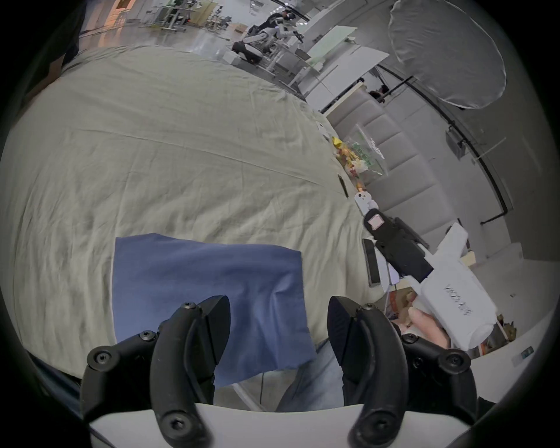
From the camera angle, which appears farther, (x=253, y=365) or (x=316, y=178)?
(x=316, y=178)

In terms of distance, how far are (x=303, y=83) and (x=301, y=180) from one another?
13.278 feet

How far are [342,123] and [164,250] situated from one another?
3.647ft

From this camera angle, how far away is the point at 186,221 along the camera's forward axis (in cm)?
21.3

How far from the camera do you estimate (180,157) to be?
0.793 feet

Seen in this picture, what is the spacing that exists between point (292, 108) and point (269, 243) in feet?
2.39

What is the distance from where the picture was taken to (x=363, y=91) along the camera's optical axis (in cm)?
75.9

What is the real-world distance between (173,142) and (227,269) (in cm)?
25.0

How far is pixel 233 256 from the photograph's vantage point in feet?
0.76

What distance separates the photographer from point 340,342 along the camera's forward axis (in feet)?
0.27

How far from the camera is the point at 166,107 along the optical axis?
0.839 ft

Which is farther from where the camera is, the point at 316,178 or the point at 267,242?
the point at 316,178

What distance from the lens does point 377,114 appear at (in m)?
0.69

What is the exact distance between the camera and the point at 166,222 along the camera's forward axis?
19.4 centimetres

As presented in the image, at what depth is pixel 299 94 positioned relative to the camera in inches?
112.84

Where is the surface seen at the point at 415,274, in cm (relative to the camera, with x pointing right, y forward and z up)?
(16.1, 14.9, -5.9)

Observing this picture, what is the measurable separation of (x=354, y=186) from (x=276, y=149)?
1.437 ft

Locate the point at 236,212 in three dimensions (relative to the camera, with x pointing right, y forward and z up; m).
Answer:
(-0.074, 0.271, 0.020)

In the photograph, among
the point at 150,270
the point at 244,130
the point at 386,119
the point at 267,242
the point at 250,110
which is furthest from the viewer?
the point at 386,119

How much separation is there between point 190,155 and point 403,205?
78.8 centimetres

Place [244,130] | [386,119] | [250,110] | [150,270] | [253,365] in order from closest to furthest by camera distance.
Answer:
[150,270], [253,365], [244,130], [250,110], [386,119]

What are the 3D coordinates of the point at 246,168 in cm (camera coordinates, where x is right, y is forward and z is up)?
(-7.0, 32.9, 11.7)

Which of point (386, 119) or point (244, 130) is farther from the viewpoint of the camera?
point (386, 119)
